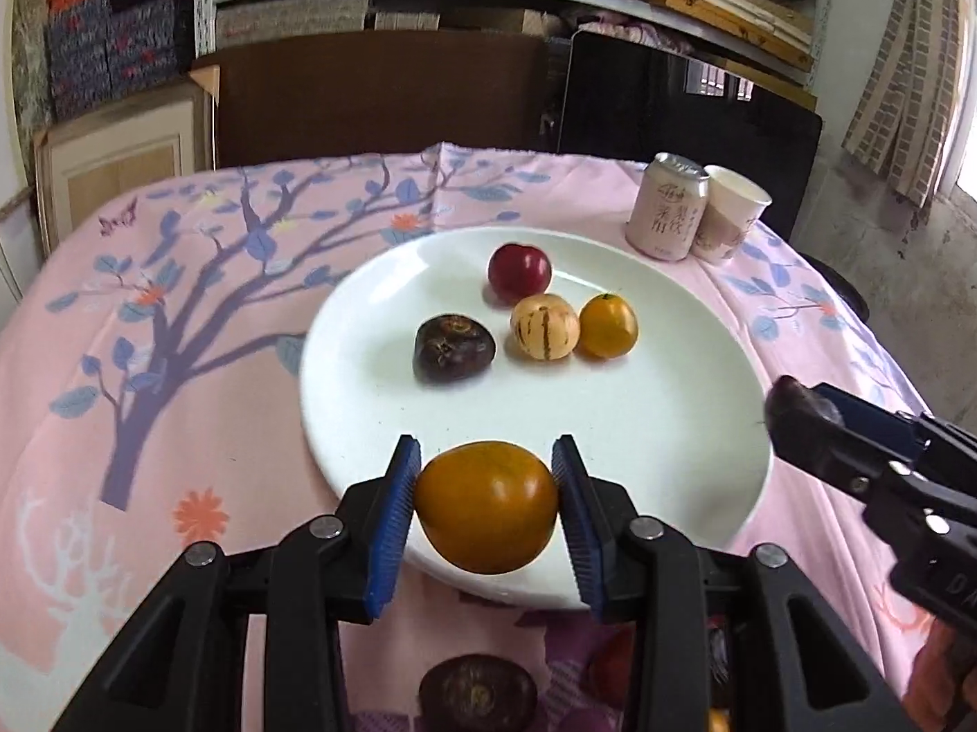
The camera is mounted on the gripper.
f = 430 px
If the camera focused exactly on the dark chestnut-like fruit at (x=453, y=346), would the paper cup be blurred because it lies in front of the focus or behind the focus? -> Behind the focus
With equal real widths, which would appear wider in the image: the orange tomato at (x=487, y=507) or the pale striped fruit at (x=545, y=326)? -> The orange tomato
Measuring each object's horizontal distance from the right edge of the image, which is farther, the pale striped fruit at (x=545, y=326) or the paper cup? -> The pale striped fruit
Which side edge, right or left, would the white plate at (x=665, y=413) leave the frame through if it took the shortest horizontal path out? -> Right
In photo terms, if a rope tied to the paper cup is pulled leftwards, does the paper cup move away from the centre or toward the centre? -> Toward the centre
